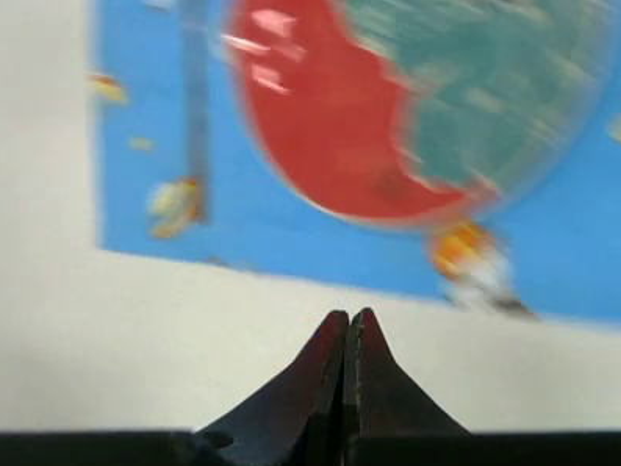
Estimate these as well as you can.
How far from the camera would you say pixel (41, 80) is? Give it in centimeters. 52.1 cm
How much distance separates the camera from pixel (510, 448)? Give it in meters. 0.032 m
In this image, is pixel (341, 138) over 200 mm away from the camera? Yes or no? Yes
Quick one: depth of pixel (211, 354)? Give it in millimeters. 447 mm
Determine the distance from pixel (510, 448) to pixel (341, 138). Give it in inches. 12.6 in
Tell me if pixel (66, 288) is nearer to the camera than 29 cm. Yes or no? No
